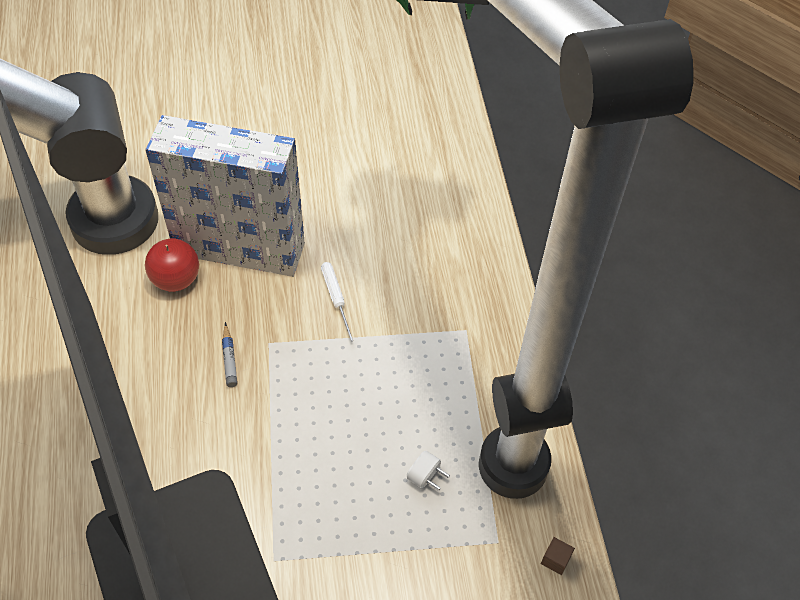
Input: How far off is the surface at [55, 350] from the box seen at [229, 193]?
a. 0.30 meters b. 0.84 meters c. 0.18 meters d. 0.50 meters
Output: a.
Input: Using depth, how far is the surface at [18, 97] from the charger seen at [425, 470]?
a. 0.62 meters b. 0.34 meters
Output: a.
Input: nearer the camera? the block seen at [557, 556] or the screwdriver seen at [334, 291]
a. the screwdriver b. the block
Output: b.
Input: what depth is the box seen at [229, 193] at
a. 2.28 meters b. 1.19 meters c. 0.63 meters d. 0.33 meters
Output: b.
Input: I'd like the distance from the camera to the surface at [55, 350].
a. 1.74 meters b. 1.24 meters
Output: b.
